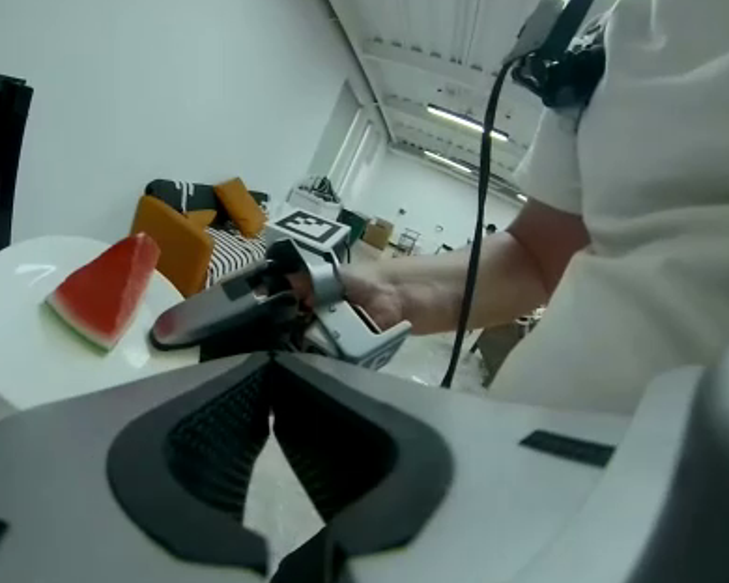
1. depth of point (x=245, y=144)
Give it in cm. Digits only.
195.5
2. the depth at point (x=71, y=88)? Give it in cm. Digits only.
56.4
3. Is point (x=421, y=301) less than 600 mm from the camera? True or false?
True.
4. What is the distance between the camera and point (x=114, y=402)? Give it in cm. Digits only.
5.9
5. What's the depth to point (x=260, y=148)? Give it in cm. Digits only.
216.1
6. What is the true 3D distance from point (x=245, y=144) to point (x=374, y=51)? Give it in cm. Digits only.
196.9
